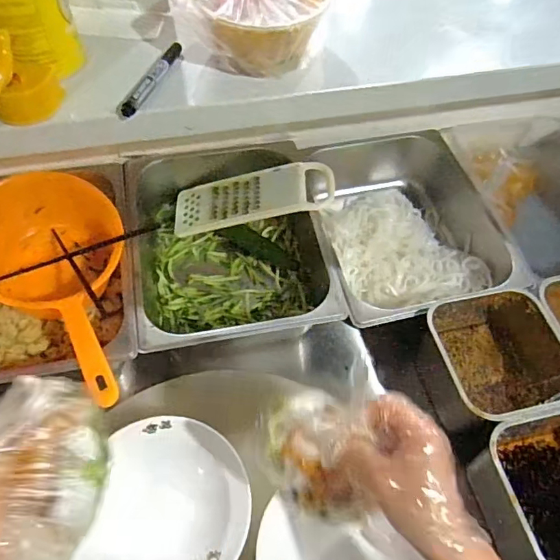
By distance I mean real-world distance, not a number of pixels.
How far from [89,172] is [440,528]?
2.079ft

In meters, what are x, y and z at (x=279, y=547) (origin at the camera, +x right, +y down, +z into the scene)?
(-0.001, 0.281, 0.518)

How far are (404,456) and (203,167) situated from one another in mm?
632

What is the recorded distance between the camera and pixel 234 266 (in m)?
0.760

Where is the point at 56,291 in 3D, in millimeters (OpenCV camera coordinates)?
(-314, 16, 692)

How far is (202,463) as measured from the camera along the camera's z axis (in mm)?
552

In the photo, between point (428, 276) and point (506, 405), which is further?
point (428, 276)

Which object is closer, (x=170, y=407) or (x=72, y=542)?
(x=72, y=542)

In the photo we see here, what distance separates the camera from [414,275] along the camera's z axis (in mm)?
721

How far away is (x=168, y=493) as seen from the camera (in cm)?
53.9

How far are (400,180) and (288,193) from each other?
0.252 m

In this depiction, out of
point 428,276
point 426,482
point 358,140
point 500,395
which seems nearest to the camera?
point 426,482

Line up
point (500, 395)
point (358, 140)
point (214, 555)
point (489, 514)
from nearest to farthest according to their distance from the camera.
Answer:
1. point (214, 555)
2. point (489, 514)
3. point (500, 395)
4. point (358, 140)

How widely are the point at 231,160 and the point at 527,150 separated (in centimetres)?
53.8

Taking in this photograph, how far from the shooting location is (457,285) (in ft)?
2.315

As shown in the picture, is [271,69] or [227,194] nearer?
[271,69]

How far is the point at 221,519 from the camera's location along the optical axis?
20.61 inches

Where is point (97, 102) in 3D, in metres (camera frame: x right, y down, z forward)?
(-0.242, -0.236, 0.655)

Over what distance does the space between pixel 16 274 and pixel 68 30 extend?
12.37 inches

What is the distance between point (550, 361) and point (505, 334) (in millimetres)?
69

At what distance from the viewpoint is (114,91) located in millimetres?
658

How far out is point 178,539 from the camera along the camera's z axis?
51.8cm

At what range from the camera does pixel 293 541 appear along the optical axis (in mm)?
530
